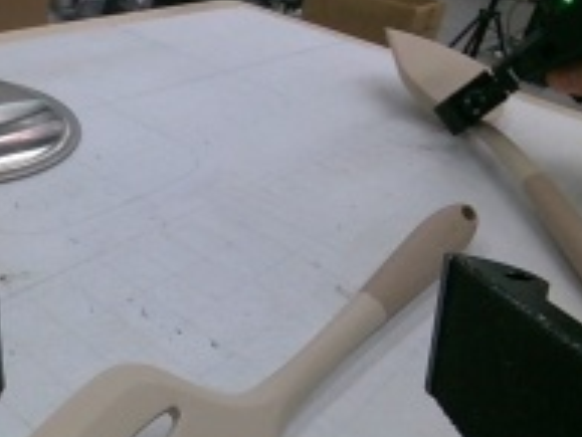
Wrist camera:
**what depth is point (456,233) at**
Around 33.5cm.

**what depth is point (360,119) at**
Around 49.2cm.

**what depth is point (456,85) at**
Around 51.4cm.

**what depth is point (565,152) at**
Around 52.5cm.

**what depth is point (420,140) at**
Around 48.2cm.

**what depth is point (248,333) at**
Around 25.8cm.

